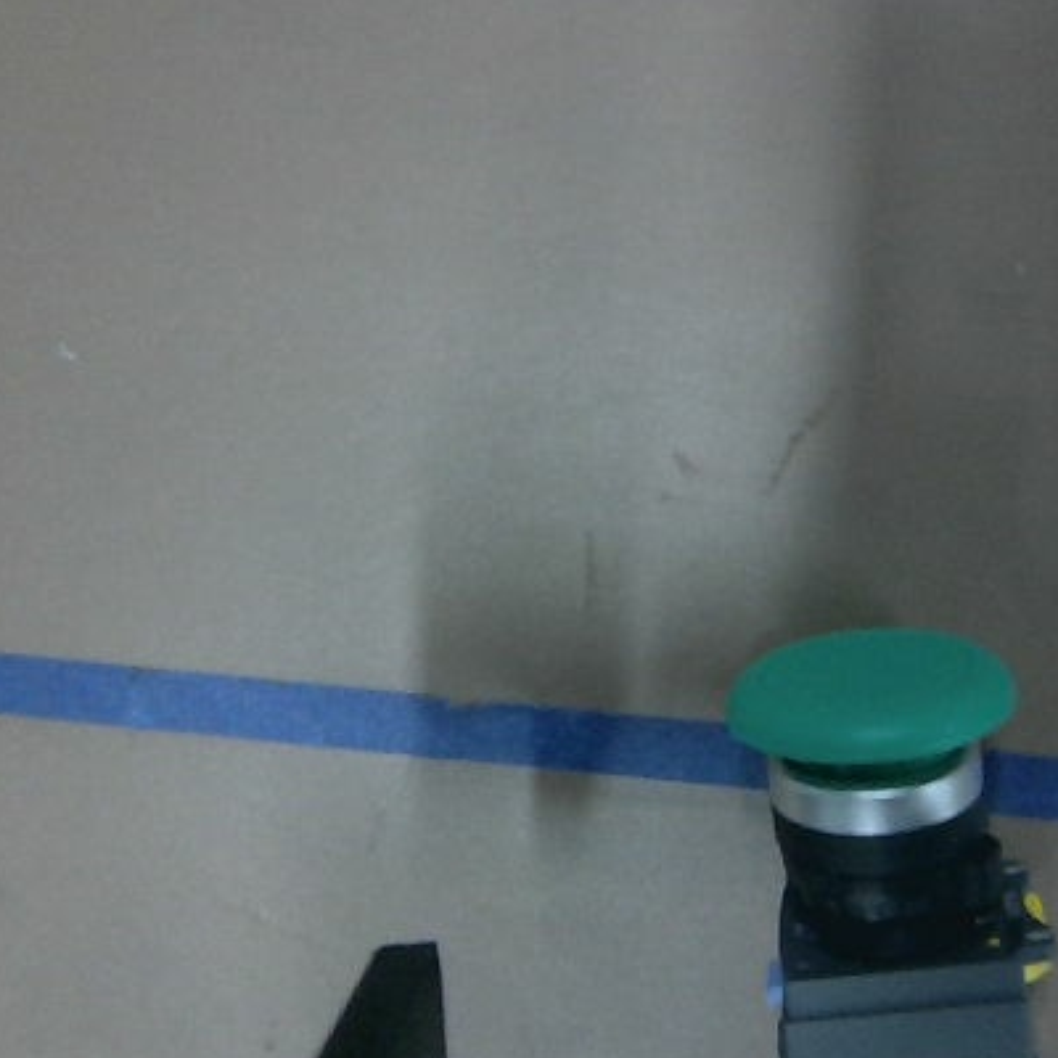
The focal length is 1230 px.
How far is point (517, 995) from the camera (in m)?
0.20
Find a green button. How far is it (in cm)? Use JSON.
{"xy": [890, 694], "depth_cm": 16.5}
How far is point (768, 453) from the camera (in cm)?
18.2
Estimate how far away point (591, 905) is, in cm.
19.3
